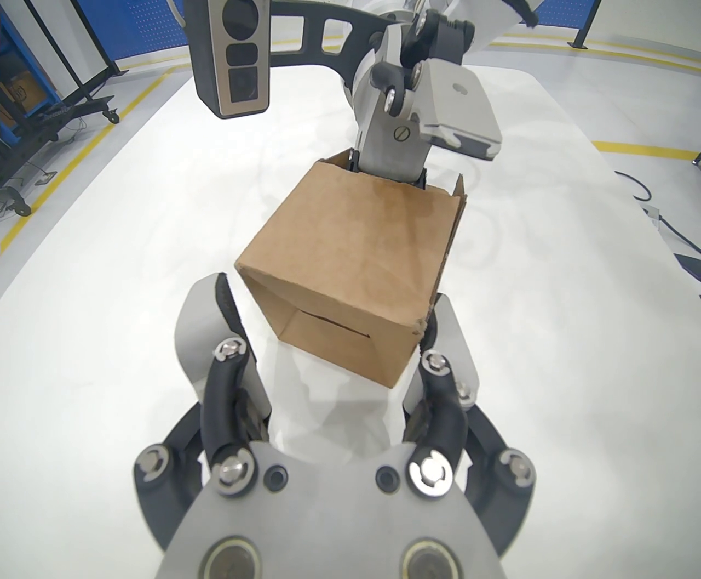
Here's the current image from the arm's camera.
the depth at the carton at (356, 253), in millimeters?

111 millimeters

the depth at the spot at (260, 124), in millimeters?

334 millimeters

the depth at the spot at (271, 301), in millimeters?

126 millimeters

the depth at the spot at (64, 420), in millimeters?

150 millimeters

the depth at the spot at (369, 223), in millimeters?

120 millimeters

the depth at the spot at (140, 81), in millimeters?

2295 millimeters

